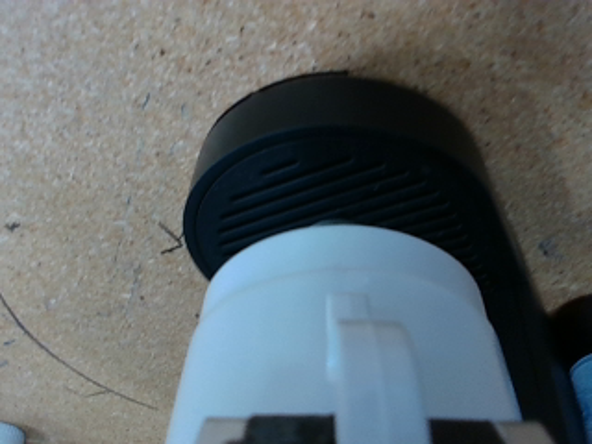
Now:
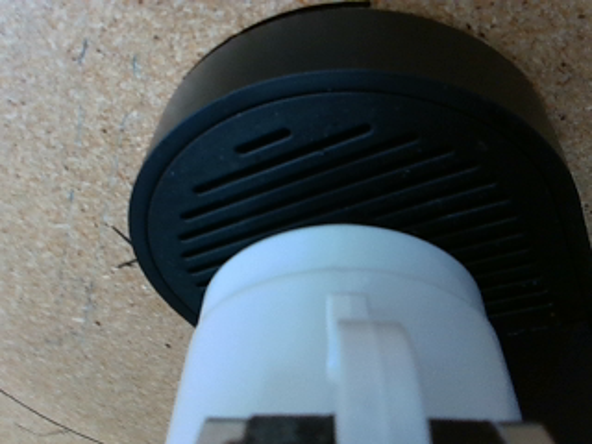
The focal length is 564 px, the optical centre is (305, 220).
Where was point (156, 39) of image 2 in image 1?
[199, 94]
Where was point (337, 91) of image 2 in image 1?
[328, 136]
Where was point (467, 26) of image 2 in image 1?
[414, 87]
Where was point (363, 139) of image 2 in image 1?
[346, 165]
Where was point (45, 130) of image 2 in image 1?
[113, 154]
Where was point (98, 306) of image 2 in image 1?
[143, 284]
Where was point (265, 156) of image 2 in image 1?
[280, 177]
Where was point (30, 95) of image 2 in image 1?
[104, 129]
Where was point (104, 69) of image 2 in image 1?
[160, 113]
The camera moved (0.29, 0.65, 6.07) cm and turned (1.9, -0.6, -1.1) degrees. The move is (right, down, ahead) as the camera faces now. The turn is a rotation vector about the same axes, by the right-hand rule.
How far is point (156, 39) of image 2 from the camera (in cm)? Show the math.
Match in image 1: (199, 94)
Lens distortion: small
Corrected for the turn = (199, 94) rotated by (-1.9, 0.6, 1.1) degrees = (208, 112)
Shift in y = 112 - 39 = 73 px
Pixels from centre = 112 - 220 = -108 px
Depth = (focal length · move down - pixels from centre · move ahead) / shift = (564 · 0.65 - (-108) · 6.07) / 73 = (366.6 - (-655.56)) / 73 = 1022.16 / 73 = 14.0 cm
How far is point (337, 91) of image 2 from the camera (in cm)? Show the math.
Match in image 1: (328, 136)
Lens distortion: small
Corrected for the turn = (328, 136) rotated by (-1.9, 0.6, 1.1) degrees = (335, 156)
Shift in y = 156 - 91 = 65 px
Pixels from centre = 156 - 220 = -64 px
Depth = (focal length · move down - pixels from centre · move ahead) / shift = (564 · 0.65 - (-64) · 6.07) / 65 = (366.6 - (-388.48)) / 65 = 755.08 / 65 = 11.6 cm
